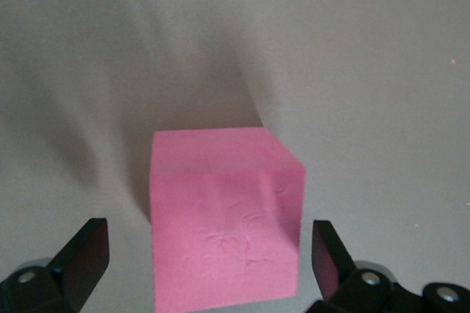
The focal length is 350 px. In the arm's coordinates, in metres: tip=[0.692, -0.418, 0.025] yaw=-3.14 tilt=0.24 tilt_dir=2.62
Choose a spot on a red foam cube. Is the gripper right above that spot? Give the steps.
Red foam cube: at (222, 241)
Where the gripper would land: (210, 239)
Offset right in the picture ~ 0.000 m
Offset up in the picture ~ 0.020 m
Picture right, in the arm's axes = (cos(yaw), sin(yaw)) = (cos(-3.14), sin(-3.14)) = (-1.000, -0.002)
Picture up, in the arm's axes = (-sin(yaw), cos(yaw)) = (0.002, -1.000)
Move = offset right * picture right + offset up * picture up = 0.000 * (-1.000, -0.002) + 0.020 * (0.002, -1.000) = (0.000, -0.020) m
Goal = tip + move = (0.692, -0.418) + (0.000, -0.020) = (0.692, -0.438) m
Distance to move = sqrt(0.000**2 + (-0.020)**2) = 0.02000 m
Lined up (within 0.02 m)? 0.02000 >= 0.02, so no
